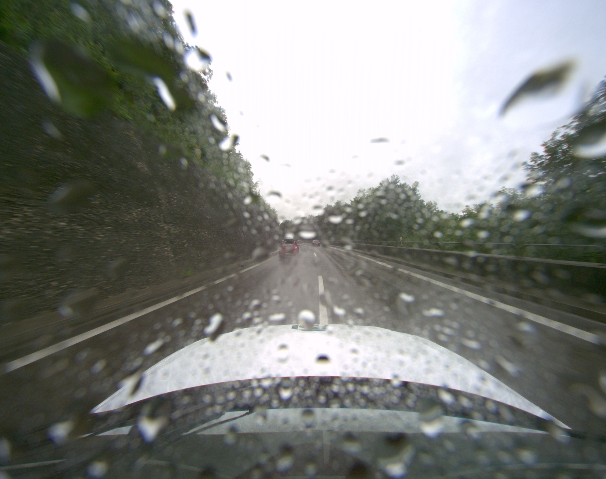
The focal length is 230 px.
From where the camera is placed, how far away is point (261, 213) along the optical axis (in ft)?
99.8

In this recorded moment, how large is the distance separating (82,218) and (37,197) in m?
0.93

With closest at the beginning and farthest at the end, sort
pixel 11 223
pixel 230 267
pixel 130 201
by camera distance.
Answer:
pixel 11 223
pixel 130 201
pixel 230 267

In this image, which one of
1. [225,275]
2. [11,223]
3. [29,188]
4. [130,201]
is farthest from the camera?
[225,275]

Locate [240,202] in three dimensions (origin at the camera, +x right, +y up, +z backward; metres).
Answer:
(-6.21, 3.29, -21.08)

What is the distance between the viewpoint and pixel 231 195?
19060 mm

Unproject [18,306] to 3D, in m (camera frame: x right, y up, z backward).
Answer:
(-5.30, -1.24, -4.16)

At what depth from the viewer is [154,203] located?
8.80m

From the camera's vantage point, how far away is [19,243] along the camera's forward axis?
4486mm

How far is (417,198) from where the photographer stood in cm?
3513

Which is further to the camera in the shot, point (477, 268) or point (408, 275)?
point (408, 275)

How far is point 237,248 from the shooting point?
1611 centimetres

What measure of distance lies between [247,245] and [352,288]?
13571mm

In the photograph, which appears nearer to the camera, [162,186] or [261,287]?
[261,287]

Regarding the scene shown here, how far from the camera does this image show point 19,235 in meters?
4.47

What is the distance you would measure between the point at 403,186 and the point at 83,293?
39871 millimetres

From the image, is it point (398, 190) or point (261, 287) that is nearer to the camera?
point (261, 287)

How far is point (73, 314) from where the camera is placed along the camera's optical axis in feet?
15.3

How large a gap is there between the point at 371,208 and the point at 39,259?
119ft

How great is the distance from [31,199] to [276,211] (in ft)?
171

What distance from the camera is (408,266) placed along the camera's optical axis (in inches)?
472

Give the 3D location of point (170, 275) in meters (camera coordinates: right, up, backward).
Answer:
(-5.07, -1.36, -8.41)

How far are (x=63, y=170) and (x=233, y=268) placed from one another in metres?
7.91
